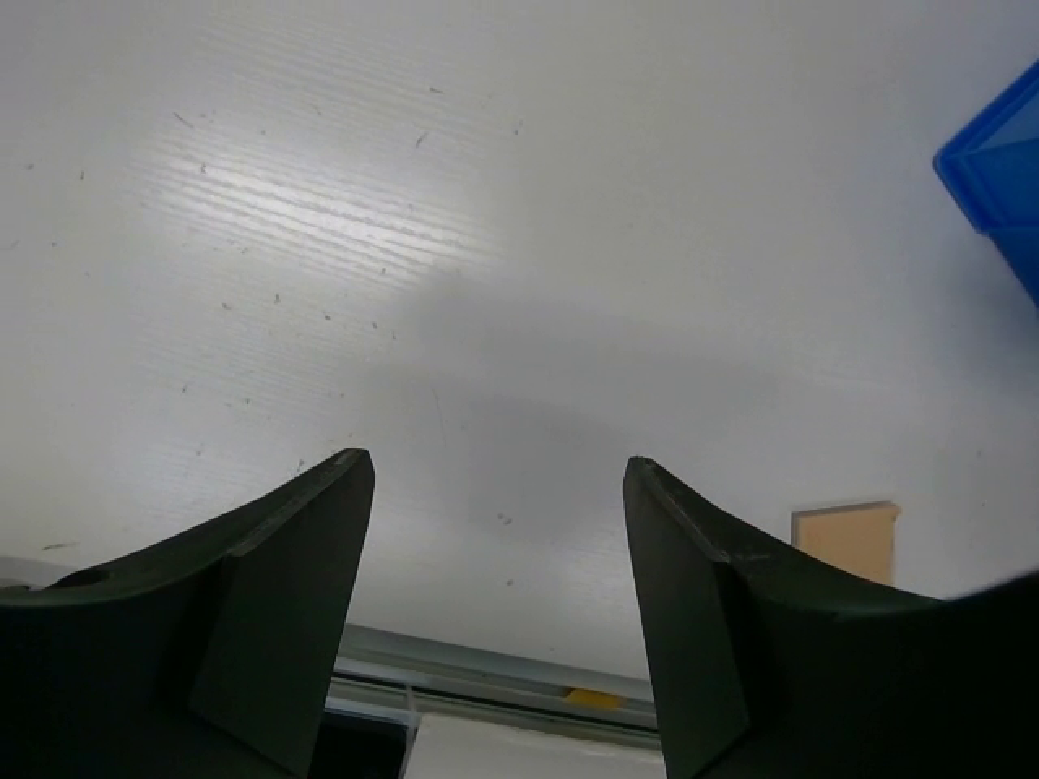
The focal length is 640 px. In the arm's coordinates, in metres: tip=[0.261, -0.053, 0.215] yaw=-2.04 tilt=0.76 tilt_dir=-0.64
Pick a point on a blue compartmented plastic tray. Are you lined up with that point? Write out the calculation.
Blue compartmented plastic tray: at (986, 166)
Spot straight below the gripper: (450, 375)
Gap right in the image ≈ 0.282 m
Gap up in the image ≈ 0.112 m
Image right, in the arm's axes = (cos(yaw), sin(yaw)) = (cos(-2.04), sin(-2.04)) = (-0.452, -0.892)
Image up, in the arm's axes = (-sin(yaw), cos(yaw)) = (0.892, -0.452)
Move = gap right × image right + gap up × image up = 0.282 × (-0.452, -0.892) + 0.112 × (0.892, -0.452) = (-0.028, -0.302) m
Goal = tip + move = (0.261, -0.053) + (-0.028, -0.302) = (0.233, -0.355) m
Length of the move = √((-0.028)² + (-0.302)²) = 0.303 m
Lined up (within 0.02 m)? 0.303 ≥ 0.02, so no
